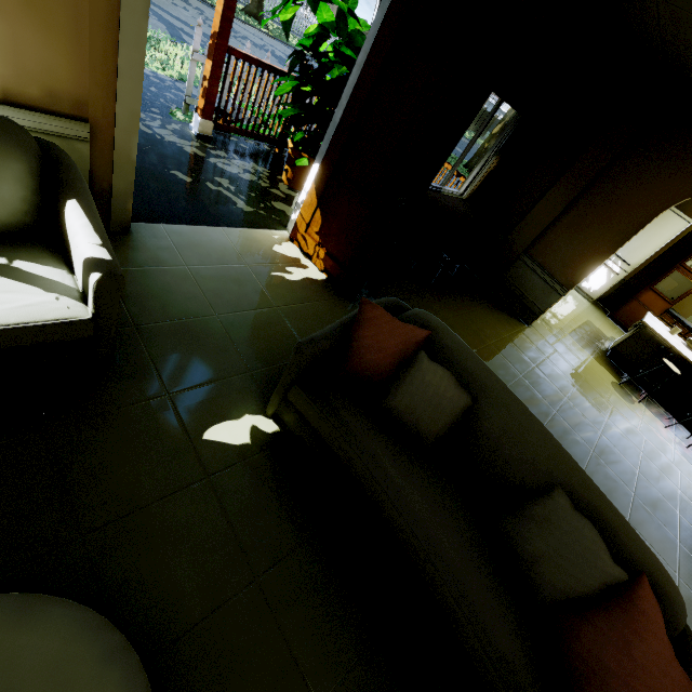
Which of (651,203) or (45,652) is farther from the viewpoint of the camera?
(651,203)

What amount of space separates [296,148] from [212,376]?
3.43 metres

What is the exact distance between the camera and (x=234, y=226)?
3.17 meters

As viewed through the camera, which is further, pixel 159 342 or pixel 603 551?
pixel 159 342

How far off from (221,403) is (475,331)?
3176 mm

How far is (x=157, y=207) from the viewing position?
9.29ft

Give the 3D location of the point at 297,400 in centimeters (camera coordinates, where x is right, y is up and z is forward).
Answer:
(-24, -27, 172)

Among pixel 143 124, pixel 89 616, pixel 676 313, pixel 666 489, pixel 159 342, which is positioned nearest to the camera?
pixel 89 616

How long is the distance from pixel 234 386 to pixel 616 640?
204 centimetres

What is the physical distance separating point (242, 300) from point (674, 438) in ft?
20.3

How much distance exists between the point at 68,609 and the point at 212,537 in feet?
2.02

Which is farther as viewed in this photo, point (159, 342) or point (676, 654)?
point (159, 342)

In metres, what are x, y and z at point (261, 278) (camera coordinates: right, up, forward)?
(-0.70, 0.56, 2.87)

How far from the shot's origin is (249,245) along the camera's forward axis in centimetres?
309

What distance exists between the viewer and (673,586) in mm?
1394

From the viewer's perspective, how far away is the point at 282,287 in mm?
2928

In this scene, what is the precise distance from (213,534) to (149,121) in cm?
418

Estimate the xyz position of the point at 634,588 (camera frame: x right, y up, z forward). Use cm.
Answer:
(114, -96, 137)

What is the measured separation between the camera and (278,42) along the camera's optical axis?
15086mm

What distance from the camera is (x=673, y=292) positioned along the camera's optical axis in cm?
738

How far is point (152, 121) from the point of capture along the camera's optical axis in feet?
12.3

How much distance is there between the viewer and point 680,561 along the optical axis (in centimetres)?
307

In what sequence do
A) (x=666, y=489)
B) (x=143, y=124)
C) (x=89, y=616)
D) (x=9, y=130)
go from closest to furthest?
(x=89, y=616) → (x=9, y=130) → (x=143, y=124) → (x=666, y=489)
